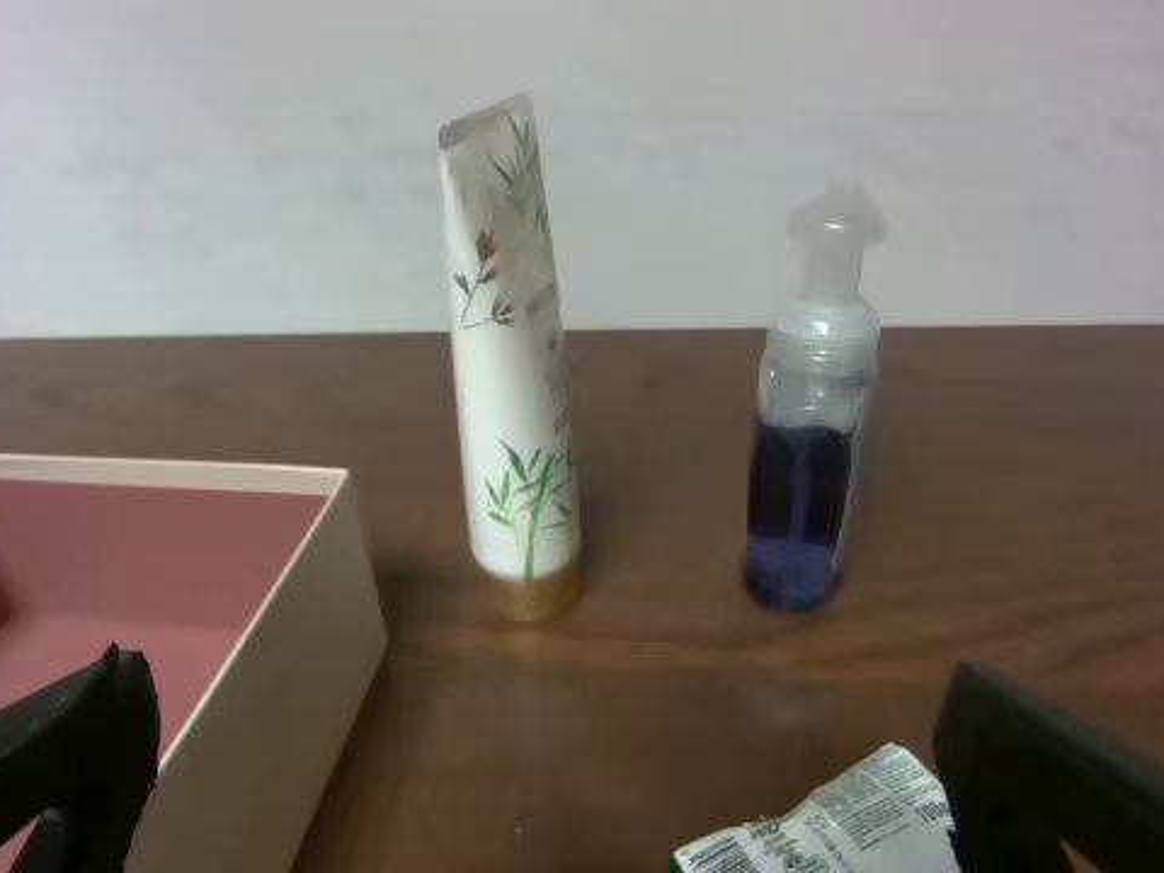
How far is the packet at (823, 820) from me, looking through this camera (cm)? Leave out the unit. 22.4
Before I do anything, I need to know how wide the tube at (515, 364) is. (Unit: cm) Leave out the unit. 4.1
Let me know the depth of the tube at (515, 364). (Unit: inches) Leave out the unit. 11.0
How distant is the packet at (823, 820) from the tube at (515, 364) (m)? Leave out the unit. 0.172
